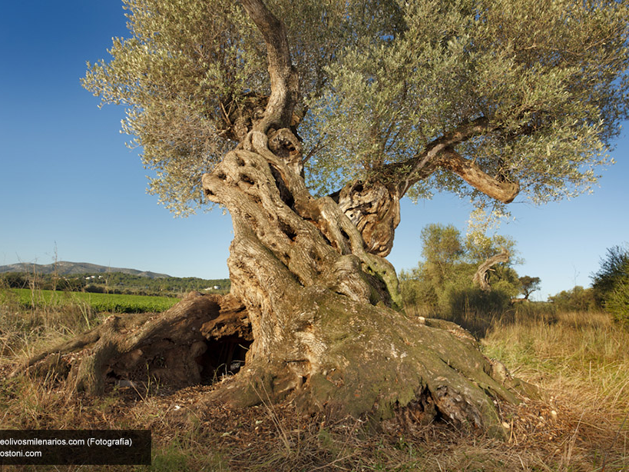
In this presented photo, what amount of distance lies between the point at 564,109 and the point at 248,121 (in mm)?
8614

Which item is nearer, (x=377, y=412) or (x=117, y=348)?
(x=377, y=412)

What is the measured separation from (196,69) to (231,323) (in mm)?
7408

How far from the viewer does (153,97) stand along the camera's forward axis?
10884mm

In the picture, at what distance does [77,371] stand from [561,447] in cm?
658

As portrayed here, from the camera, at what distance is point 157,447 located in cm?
400

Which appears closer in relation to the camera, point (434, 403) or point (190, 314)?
point (434, 403)

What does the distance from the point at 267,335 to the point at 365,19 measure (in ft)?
34.2

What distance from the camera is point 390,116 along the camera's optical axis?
9799 millimetres

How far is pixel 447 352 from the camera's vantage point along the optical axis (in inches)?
209

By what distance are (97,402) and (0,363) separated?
12.2 feet

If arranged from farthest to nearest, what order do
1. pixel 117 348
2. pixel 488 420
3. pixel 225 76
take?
1. pixel 225 76
2. pixel 117 348
3. pixel 488 420

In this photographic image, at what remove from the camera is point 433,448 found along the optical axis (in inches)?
158

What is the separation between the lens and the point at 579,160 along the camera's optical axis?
9.42 meters

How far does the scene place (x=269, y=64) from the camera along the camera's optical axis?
1020 centimetres

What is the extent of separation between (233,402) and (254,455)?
1.09 metres

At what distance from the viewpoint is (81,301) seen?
37.4ft

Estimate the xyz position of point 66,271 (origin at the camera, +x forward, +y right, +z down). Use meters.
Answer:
(11.24, -7.54, 1.08)

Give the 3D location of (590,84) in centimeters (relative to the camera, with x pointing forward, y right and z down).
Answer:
(1067, 772, -423)

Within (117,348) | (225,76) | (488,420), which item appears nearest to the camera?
(488,420)

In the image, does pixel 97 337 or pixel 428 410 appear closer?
pixel 428 410

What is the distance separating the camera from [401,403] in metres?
4.51

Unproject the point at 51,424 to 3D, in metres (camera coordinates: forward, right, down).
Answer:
(4.41, -3.13, 2.25)
